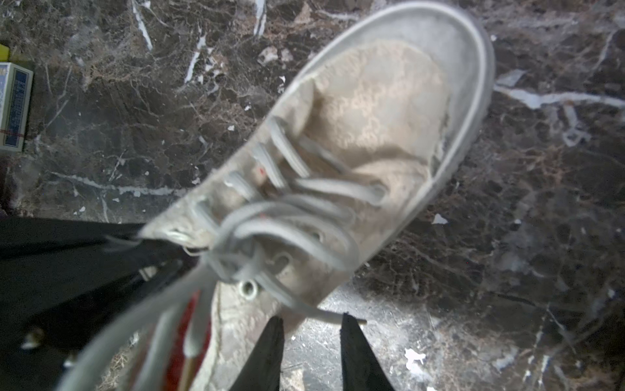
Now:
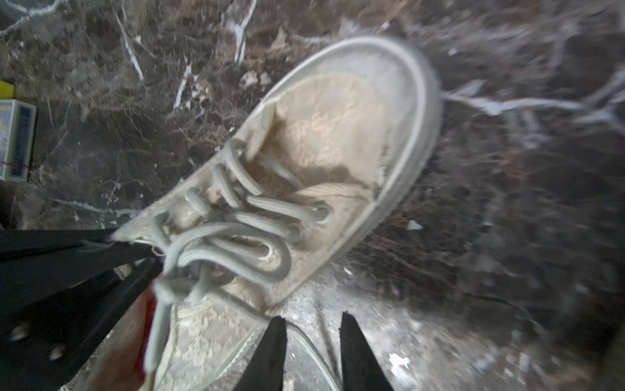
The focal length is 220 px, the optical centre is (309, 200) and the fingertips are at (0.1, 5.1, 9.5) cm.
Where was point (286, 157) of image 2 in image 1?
[323, 139]
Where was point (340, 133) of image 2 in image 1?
[386, 108]
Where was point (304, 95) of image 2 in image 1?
[347, 67]
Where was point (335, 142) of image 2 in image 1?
[380, 119]
